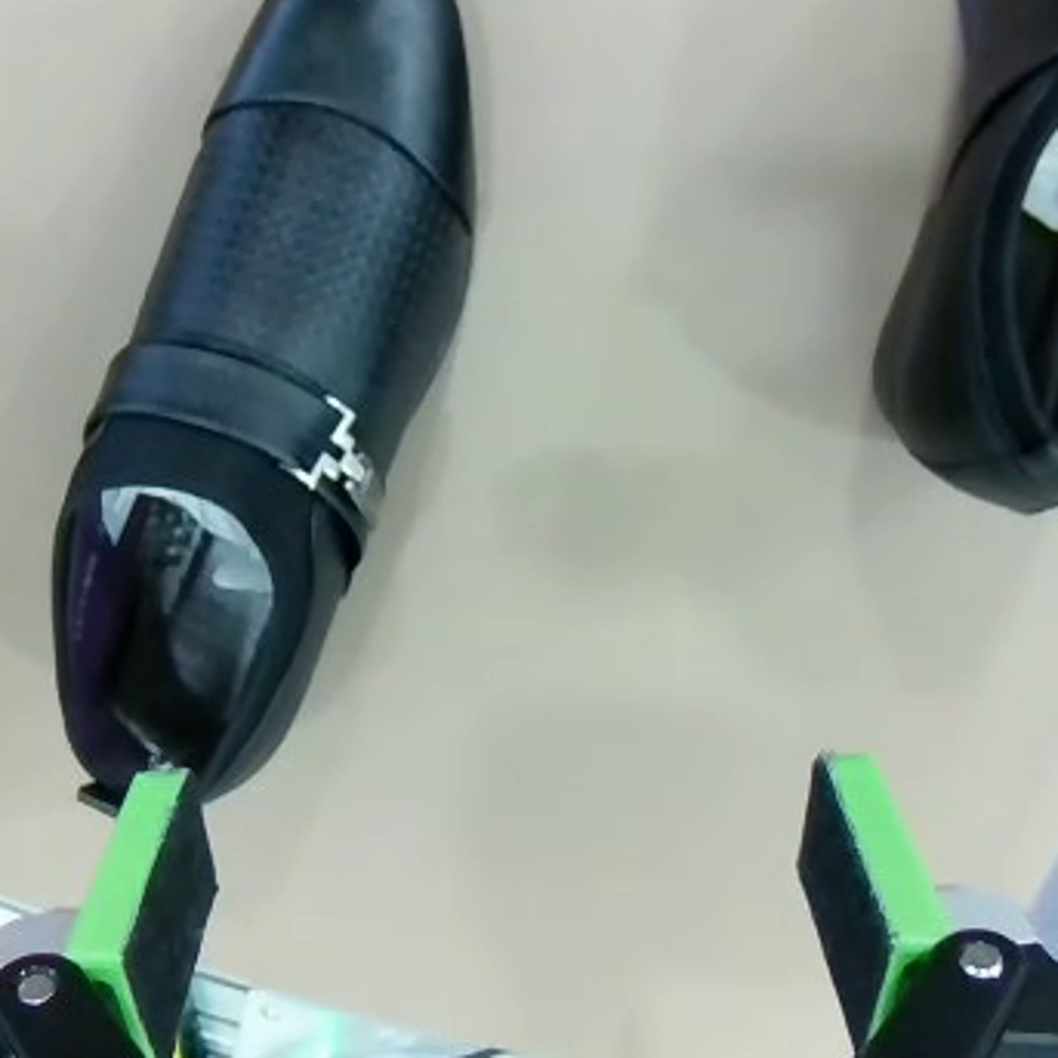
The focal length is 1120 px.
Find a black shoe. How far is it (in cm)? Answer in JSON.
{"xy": [294, 331], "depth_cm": 29.0}
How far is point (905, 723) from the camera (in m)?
0.378
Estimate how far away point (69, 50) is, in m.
0.341
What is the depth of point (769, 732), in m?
0.382
